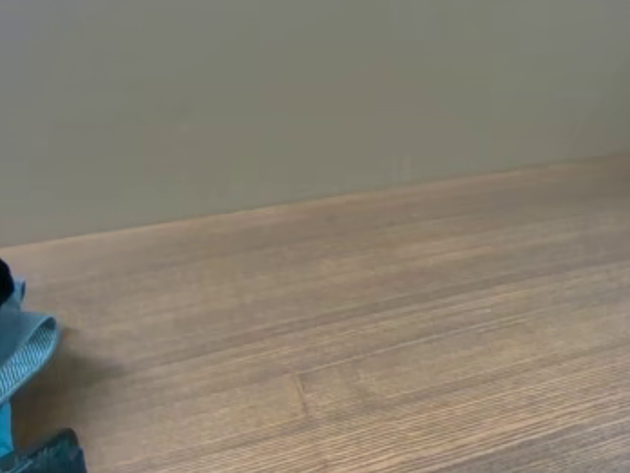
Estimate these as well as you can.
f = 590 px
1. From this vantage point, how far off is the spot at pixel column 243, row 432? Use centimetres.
roughly 34 cm
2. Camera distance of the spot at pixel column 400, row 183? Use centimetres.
roughly 65 cm
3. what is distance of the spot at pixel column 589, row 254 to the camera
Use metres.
roughly 0.49 m
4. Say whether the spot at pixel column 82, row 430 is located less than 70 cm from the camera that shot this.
yep
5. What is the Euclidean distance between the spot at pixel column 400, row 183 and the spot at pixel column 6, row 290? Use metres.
roughly 0.41 m
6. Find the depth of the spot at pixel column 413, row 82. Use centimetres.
roughly 60 cm
